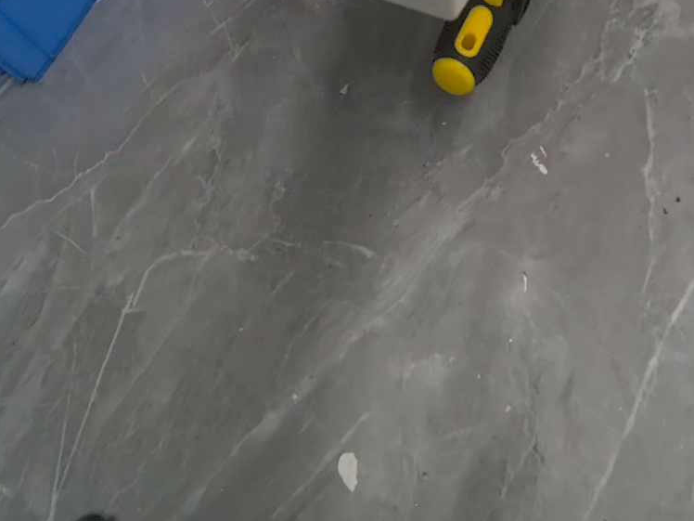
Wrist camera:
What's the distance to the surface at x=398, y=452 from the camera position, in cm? 25.8
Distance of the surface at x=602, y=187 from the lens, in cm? 26.4
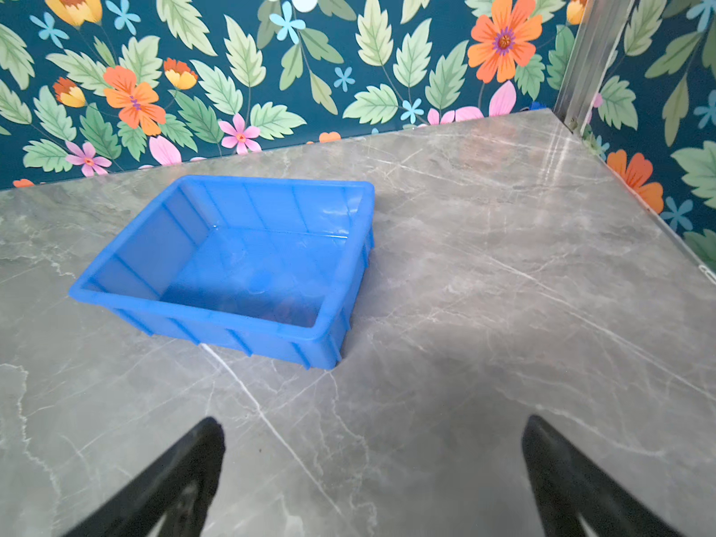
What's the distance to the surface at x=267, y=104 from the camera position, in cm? 41.7
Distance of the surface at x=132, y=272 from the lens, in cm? 25.3
